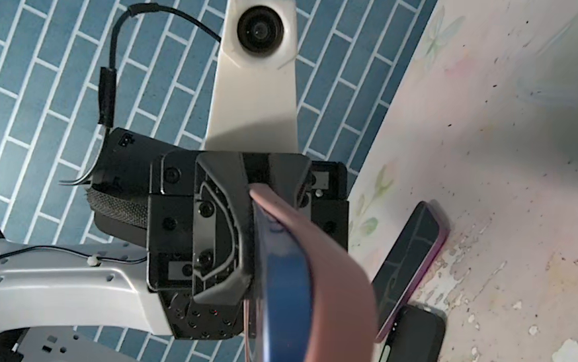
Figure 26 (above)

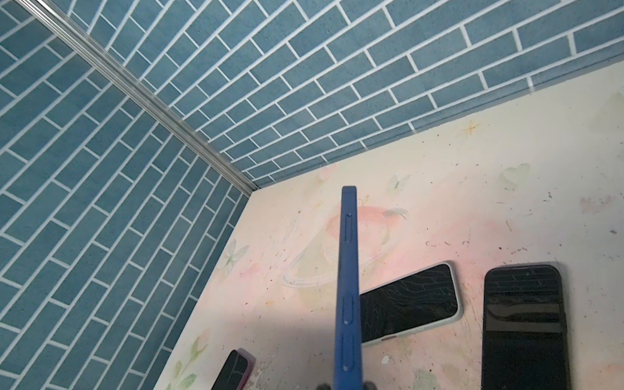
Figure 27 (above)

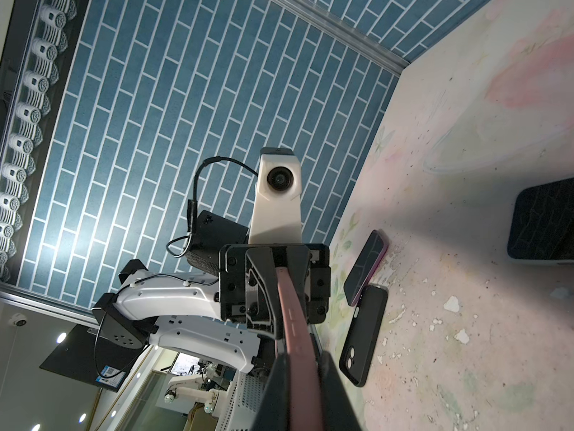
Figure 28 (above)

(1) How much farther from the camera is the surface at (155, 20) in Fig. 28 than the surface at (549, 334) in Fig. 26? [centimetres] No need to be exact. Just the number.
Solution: 39
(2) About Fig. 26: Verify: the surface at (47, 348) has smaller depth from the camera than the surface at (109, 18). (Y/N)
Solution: Y
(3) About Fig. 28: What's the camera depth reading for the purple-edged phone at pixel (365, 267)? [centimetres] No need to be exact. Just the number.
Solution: 47
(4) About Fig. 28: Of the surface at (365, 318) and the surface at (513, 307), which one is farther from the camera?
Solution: surface at (365, 318)
